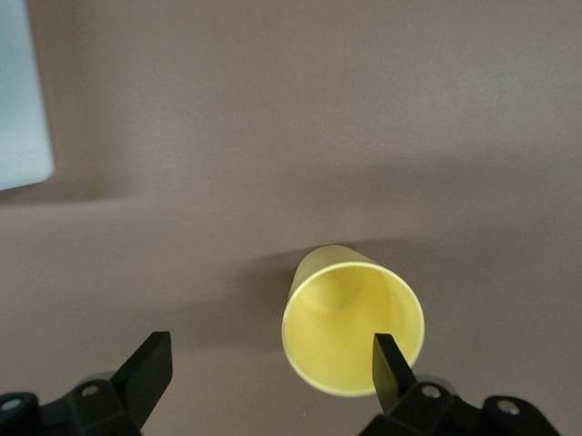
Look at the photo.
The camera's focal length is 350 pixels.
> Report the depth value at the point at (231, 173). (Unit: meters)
About 0.249 m
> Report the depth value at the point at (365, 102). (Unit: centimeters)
About 24.4 cm
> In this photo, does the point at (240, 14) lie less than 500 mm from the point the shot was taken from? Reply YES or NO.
YES
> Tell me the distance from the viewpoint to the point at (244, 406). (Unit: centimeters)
About 28.1 cm
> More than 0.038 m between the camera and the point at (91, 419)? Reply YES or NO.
YES
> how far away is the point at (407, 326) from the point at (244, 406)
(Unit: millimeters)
About 157 mm
